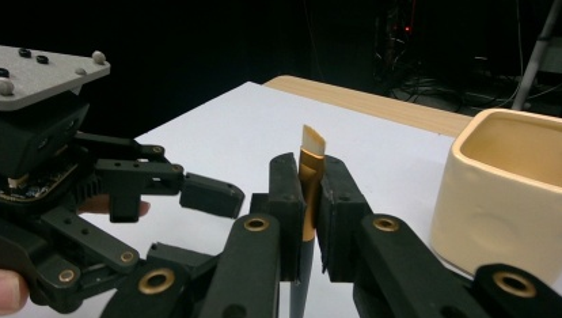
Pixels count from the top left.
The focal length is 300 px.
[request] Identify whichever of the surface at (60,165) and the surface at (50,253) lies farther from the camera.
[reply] The surface at (60,165) is the more distant one.
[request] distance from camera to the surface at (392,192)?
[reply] Close to 32.7 cm.
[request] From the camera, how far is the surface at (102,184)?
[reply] That's 17.1 cm.
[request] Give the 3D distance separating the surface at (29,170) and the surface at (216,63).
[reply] approx 140.7 cm
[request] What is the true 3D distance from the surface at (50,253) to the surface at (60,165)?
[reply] I'd say 5.2 cm.
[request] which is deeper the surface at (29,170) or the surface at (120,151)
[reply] the surface at (120,151)
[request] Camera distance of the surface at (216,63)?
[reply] Depth: 145.2 cm.
